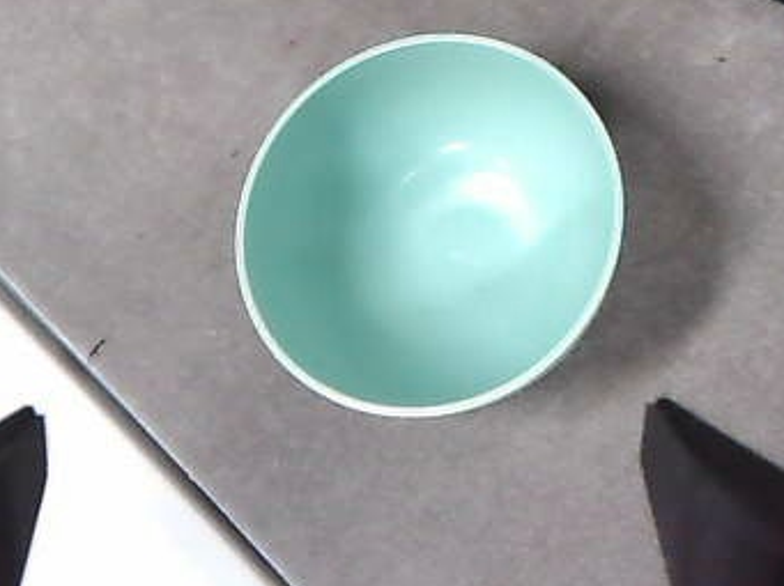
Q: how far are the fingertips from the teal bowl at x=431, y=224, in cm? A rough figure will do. about 24 centimeters
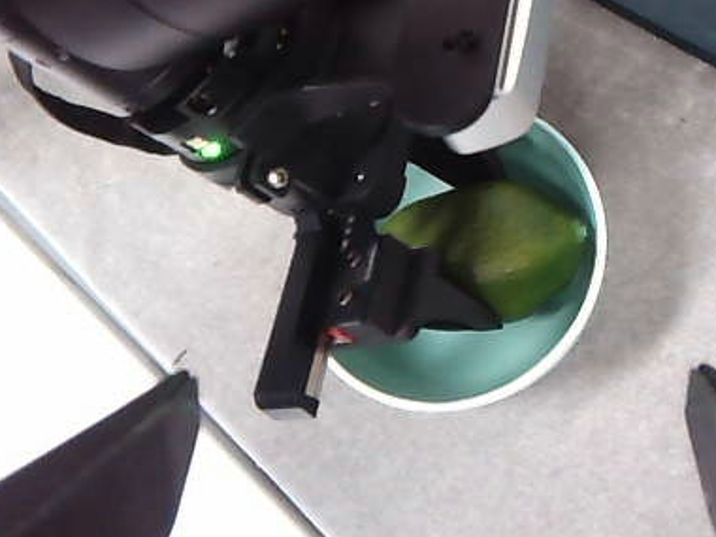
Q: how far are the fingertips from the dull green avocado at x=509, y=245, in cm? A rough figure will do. about 18 centimeters
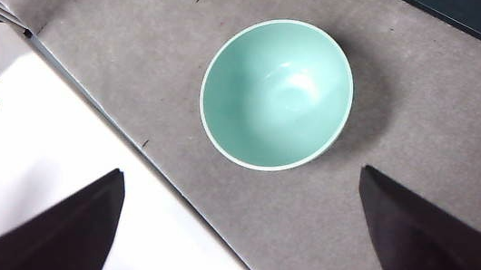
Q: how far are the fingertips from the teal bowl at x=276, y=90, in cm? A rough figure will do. about 24 centimeters
